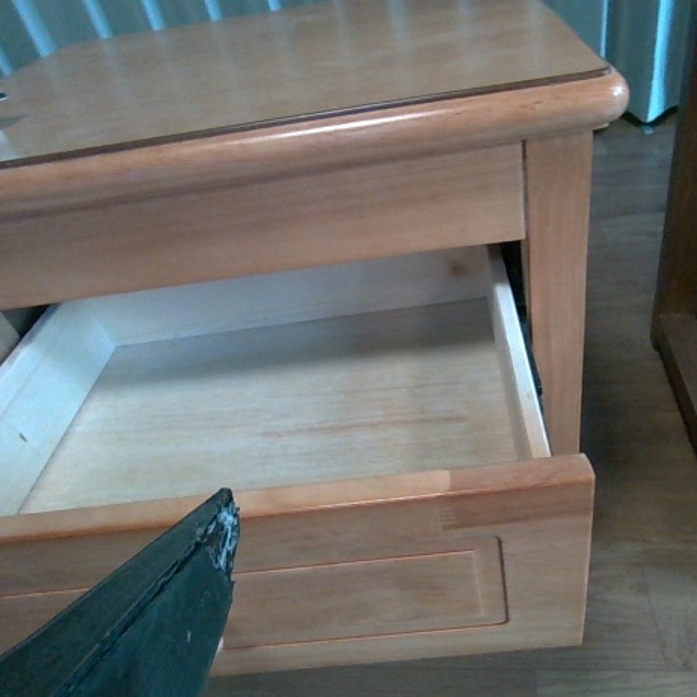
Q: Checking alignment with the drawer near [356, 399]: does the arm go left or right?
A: Left, no doubt.
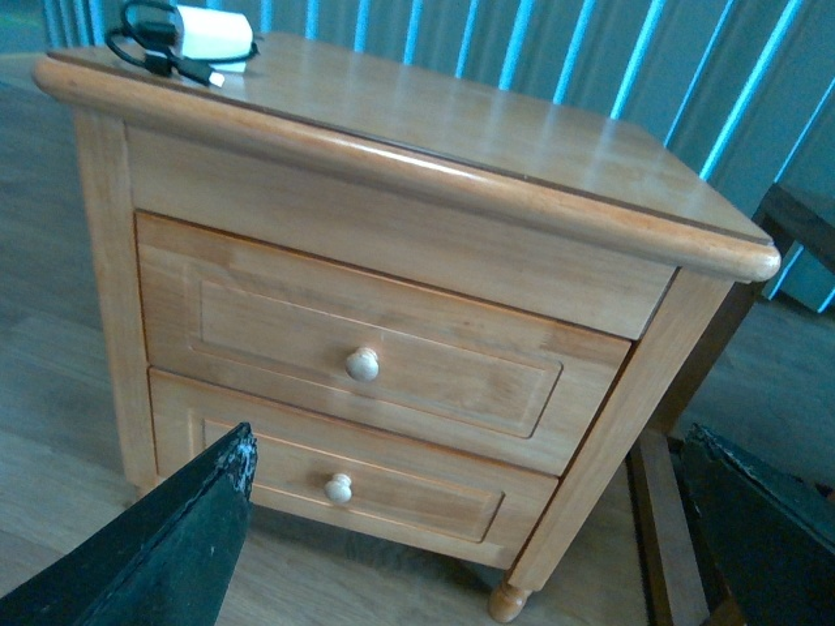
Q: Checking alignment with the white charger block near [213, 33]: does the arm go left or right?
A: Left, no doubt.
